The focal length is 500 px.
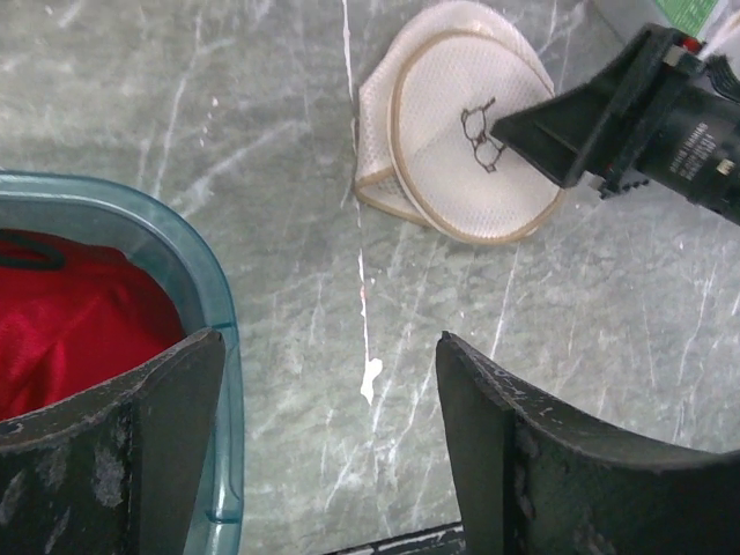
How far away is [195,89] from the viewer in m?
0.33

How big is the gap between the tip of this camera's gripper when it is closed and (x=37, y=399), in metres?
0.15

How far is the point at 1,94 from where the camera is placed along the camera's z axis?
289 mm

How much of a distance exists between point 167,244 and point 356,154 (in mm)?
177

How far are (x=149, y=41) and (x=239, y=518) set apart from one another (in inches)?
11.80

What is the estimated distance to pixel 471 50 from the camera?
1.253ft

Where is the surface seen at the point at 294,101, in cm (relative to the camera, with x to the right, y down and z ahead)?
(-5.5, -12.7, 35.9)

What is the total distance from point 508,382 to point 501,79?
1.143ft

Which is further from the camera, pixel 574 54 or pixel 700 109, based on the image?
pixel 574 54

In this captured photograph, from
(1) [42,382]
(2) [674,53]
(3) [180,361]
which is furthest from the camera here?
(2) [674,53]

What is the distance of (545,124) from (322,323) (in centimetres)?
20.4

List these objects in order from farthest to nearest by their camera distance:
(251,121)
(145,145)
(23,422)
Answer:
(251,121)
(145,145)
(23,422)

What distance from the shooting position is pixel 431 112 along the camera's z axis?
0.37 m

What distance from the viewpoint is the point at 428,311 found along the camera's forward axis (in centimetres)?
39.1

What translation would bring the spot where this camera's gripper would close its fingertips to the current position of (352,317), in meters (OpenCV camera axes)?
(-0.001, 0.011, 0.219)

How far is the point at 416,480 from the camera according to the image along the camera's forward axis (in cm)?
38.1

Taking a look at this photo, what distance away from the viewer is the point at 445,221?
365mm

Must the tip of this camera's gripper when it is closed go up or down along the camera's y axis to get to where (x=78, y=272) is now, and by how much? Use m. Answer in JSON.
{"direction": "up", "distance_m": 0.021}

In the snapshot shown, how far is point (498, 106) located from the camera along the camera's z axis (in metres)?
0.40

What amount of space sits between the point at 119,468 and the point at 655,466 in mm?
77

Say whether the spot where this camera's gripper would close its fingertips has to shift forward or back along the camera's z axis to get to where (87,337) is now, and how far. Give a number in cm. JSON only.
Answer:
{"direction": "forward", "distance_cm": 7.9}

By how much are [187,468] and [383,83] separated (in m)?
0.30

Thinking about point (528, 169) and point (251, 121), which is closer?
point (251, 121)

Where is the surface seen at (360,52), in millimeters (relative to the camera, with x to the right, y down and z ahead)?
(-8, -171, 380)

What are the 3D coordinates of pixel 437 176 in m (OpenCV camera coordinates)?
(0.050, -0.075, 0.374)

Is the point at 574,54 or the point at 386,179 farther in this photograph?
the point at 574,54

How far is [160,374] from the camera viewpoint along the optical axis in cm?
10.2
